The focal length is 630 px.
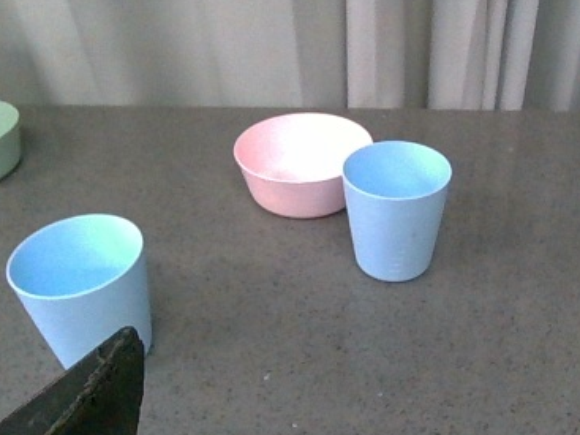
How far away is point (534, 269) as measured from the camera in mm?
461

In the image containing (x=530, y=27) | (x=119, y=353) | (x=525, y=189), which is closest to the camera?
(x=119, y=353)

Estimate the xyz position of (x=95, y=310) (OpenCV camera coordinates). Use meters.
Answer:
(-0.108, 0.052, 0.366)

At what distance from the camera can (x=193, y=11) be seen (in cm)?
68.5

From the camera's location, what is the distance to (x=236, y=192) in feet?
1.887

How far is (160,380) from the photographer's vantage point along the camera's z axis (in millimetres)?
402

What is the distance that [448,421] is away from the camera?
0.360 m

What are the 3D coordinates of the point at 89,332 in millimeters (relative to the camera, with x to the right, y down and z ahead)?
(-115, 66, 376)

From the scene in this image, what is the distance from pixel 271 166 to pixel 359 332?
21.9 centimetres

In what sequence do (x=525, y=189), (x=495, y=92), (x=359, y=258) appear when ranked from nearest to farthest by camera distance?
(x=359, y=258) → (x=525, y=189) → (x=495, y=92)

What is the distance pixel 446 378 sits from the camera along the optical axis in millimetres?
386

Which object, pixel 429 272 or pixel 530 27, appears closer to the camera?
pixel 429 272

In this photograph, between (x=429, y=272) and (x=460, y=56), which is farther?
(x=460, y=56)

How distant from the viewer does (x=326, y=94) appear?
0.716 metres

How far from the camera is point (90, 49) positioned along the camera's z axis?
70.8cm

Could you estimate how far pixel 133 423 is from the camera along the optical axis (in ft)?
0.320

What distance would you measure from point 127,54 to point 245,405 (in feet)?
1.571

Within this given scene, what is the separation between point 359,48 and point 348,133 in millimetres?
135

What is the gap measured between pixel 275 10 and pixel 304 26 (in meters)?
0.034

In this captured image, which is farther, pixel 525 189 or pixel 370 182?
pixel 525 189

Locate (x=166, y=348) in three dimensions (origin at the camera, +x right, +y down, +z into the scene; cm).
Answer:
(-8.0, 8.6, 42.4)

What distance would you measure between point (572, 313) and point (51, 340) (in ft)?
1.107

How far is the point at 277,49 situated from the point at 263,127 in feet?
0.454
